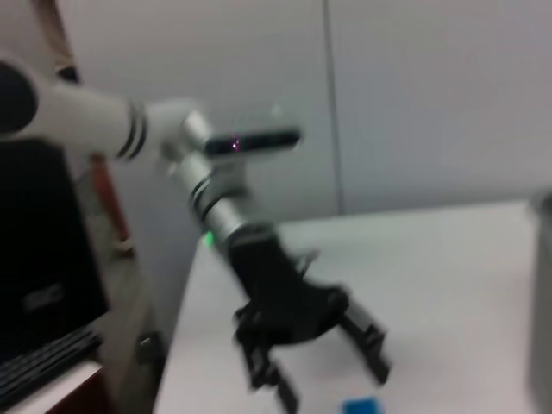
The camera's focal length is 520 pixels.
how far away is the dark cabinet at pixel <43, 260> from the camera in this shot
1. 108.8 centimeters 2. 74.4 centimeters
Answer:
2
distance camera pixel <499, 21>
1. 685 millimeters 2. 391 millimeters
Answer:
1
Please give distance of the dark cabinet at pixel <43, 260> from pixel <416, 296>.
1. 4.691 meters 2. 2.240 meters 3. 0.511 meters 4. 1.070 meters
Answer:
3
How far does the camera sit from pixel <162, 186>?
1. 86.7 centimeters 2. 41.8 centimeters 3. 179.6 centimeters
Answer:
1
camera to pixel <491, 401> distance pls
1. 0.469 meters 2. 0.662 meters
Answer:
1
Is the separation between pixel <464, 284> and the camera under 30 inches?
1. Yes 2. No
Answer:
1
